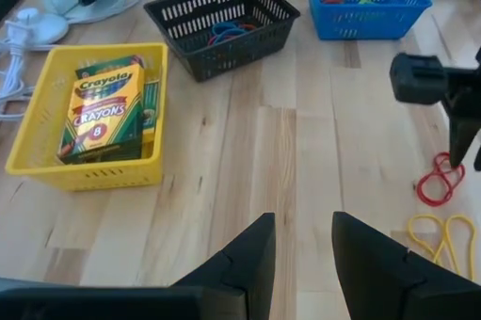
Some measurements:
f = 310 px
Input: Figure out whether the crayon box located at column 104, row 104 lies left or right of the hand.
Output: Left.
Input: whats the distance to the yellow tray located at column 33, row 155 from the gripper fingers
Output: 26.3 centimetres.
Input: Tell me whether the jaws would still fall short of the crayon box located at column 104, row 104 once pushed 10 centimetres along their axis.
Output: Yes.
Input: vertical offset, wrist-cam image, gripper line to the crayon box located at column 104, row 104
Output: Up: 1.8 centimetres.
